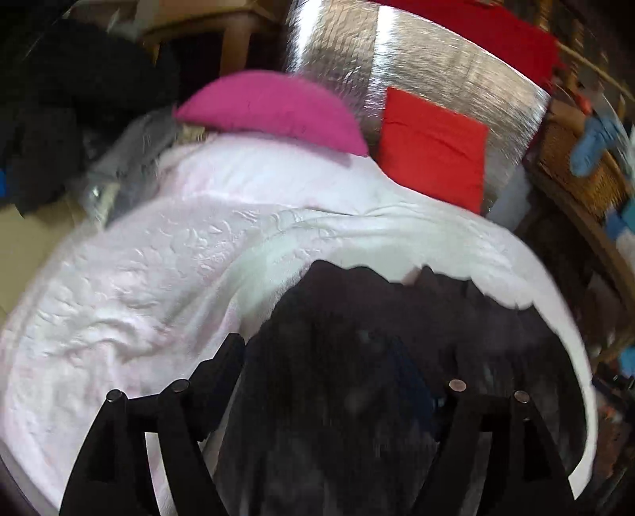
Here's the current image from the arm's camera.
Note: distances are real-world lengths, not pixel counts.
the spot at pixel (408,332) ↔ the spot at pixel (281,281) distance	0.164 m
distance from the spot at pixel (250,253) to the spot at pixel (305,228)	0.113 m
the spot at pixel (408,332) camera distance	0.228 m
